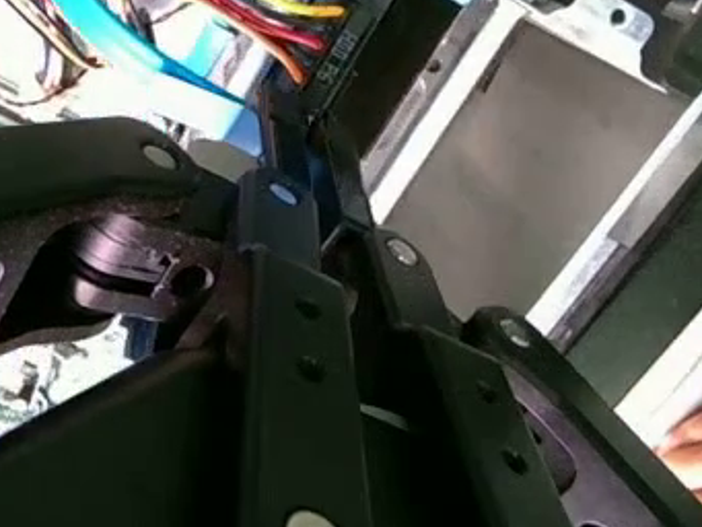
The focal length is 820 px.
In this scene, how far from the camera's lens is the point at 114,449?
73 mm

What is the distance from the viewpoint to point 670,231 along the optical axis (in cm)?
17.1

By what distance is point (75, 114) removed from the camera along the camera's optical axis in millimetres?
307

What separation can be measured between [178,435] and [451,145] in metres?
0.256

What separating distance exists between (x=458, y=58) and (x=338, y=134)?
3.3 centimetres

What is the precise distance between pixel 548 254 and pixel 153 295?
0.142 m

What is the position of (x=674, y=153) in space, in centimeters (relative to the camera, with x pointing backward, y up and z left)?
(-17.1, 2.2, -6.4)

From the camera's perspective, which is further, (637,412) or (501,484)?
(637,412)

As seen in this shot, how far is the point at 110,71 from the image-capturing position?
0.297 m

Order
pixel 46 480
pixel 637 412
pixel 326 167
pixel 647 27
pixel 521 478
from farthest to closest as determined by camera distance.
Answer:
pixel 637 412
pixel 647 27
pixel 326 167
pixel 521 478
pixel 46 480

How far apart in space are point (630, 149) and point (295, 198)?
0.113m

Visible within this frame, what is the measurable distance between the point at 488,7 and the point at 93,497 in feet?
0.426

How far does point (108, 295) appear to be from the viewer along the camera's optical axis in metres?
0.106

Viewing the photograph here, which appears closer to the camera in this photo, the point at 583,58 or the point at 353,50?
the point at 353,50

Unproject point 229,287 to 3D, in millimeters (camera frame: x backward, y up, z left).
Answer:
(-100, -3, 15)

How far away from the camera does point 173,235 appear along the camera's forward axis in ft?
0.352

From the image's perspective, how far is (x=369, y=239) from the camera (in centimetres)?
13.0

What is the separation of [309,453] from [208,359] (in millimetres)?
21

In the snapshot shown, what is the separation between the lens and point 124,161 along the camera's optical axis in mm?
102

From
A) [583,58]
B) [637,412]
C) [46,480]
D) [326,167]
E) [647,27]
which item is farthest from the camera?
[637,412]

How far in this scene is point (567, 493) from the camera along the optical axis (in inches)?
4.49

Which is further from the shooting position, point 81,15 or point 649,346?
point 649,346

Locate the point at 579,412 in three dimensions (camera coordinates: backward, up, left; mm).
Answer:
(-116, -20, -30)
